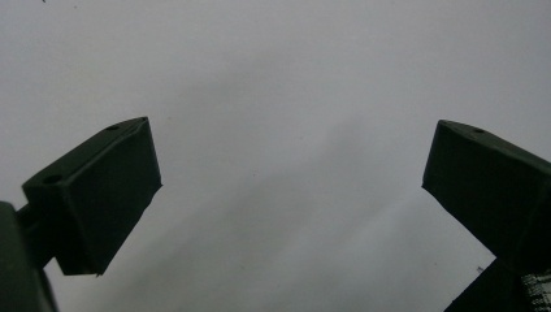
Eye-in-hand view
Prompt: What's the range from the camera to point (387, 69)? A rough figure will do. Reply in plain English.
Response: From where the picture was taken, point (387, 69) is about 17 cm away.

Prompt: what is distance of point (515, 30) to the camera
A rough figure will do. Reply in plain English.
Response: The distance from the camera to point (515, 30) is 19 cm.

Prompt: Measure how much further back point (174, 70) is relative to point (194, 215). A rough figure will do. Reply in plain English.
Response: In this image, point (174, 70) is behind point (194, 215) by roughly 3 cm.

